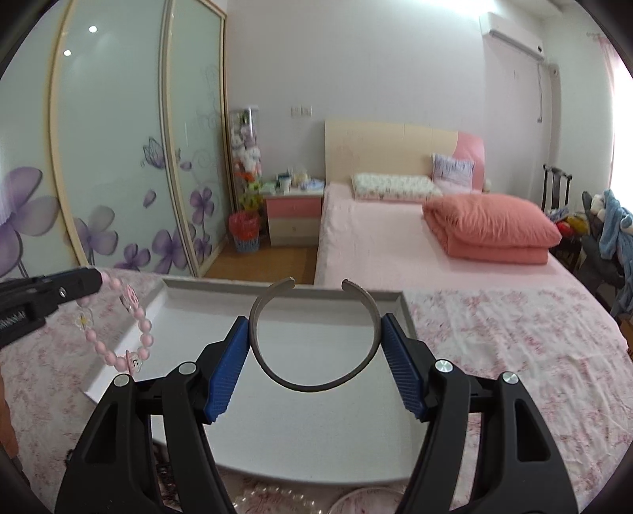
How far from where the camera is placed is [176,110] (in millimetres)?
1153

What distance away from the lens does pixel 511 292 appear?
301 mm

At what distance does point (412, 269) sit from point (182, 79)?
1.778 metres

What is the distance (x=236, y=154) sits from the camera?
181.5 centimetres

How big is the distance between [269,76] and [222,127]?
0.610 m

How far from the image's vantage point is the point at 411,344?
0.286 ft

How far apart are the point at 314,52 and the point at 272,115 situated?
694 millimetres

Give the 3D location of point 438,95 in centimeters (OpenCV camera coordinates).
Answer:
(106.8, -141.8, 159.7)

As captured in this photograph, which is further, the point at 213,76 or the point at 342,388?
the point at 213,76

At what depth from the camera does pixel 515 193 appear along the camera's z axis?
1923 millimetres

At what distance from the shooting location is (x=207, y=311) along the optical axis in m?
0.291

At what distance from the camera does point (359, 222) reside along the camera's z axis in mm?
1320

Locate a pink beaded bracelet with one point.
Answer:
(118, 328)

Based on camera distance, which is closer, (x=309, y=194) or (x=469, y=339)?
(x=469, y=339)

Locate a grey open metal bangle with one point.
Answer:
[312,386]

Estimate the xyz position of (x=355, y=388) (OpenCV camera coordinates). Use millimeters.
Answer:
(36, 121, 200)

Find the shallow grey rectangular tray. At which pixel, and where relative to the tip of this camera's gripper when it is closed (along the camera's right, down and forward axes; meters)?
(403,306), offset (0.098, 0.020, 0.133)

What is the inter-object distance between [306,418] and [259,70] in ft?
7.593

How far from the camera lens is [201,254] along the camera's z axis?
66.11 inches

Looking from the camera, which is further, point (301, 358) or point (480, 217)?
point (480, 217)
